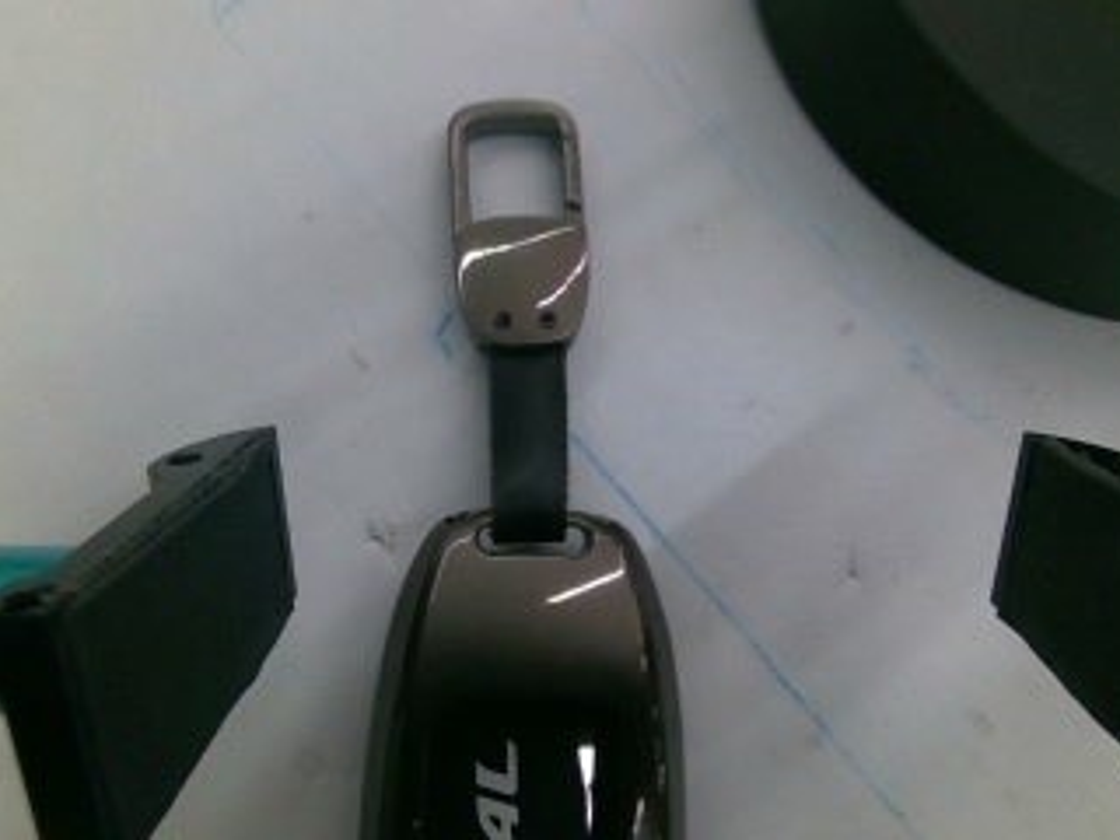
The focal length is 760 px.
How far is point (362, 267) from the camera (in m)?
0.12
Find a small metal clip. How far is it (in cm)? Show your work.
Location: (519, 253)
Edge pixels: (453, 227), (582, 220)
Size in pixels = sqrt((582 - 453)**2 + (227 - 220)**2) = 129 px
Real size ~ 2.0 cm
Distance from the camera = focal length * real size / size in pixels = 760 * 2.0 / 129 = 11.8 cm
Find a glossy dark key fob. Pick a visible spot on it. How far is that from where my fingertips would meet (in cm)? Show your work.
Where the fingertips would meet: pixel (632, 470), depth ~ 11.4 cm
Glossy dark key fob: pixel (526, 712), depth ~ 9.7 cm
Ahead = object depth - fingertip depth = 9.7 - 11.4 = -1.7 cm
Right of the fingertips ~ -1.5 cm
Down from the fingertips ~ 3.0 cm
Total distance = sqrt(ahead**2 + right**2 + down**2) = sqrt((-1.7)**2 + (-1.5)**2 + 3.0**2) = 3.8 cm
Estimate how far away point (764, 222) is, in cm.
13.2
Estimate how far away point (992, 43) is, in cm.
14.0
